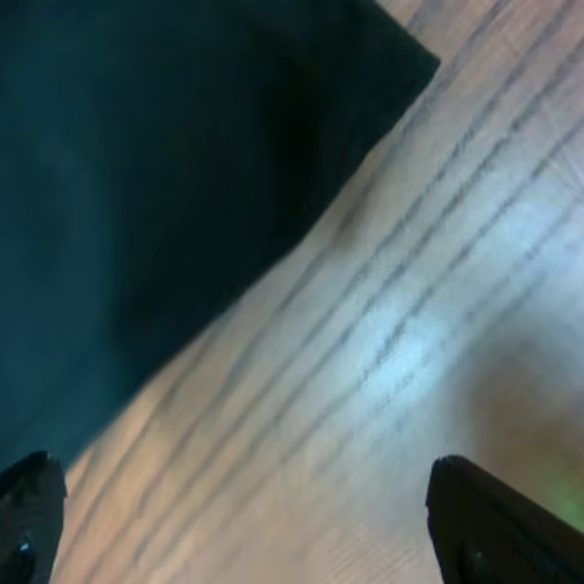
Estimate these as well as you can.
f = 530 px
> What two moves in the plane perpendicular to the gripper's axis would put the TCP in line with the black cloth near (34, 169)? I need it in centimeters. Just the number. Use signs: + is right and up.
-5.2, 4.4
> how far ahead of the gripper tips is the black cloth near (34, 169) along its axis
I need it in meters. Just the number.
0.058
